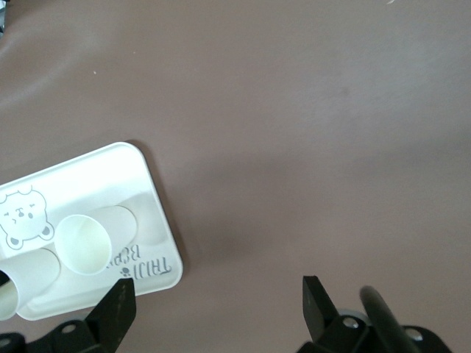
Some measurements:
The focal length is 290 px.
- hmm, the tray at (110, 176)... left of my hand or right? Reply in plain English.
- The tray is positioned to the gripper's left.
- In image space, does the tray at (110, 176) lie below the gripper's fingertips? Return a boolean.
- False.
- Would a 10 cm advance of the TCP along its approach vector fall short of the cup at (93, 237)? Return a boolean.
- True
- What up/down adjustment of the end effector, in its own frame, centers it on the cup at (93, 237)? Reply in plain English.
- The up/down move of the end effector in its own frame that lines it up with the cup at (93, 237) is 4.8 cm down.
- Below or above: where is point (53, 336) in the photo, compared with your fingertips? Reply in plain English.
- Point (53, 336) appears below the fingertips in the photo.
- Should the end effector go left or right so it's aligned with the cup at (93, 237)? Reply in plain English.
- With the gripper as reference, the cup at (93, 237) sits to the left.
